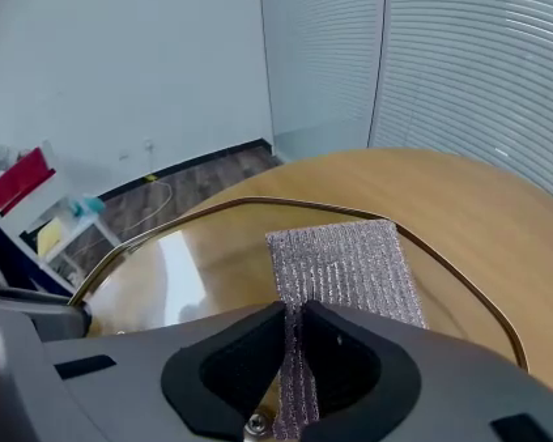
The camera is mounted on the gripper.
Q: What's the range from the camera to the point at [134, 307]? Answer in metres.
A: Its depth is about 0.17 metres.
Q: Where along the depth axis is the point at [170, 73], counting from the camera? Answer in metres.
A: It's about 1.21 metres away.
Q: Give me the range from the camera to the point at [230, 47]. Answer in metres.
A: Roughly 1.17 metres.
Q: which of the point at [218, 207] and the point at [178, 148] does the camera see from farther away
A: The point at [178, 148], I'd say.
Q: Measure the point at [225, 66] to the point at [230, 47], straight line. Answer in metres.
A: Approximately 0.15 metres.
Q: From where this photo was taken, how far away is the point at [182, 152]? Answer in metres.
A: Estimated at 1.69 metres.
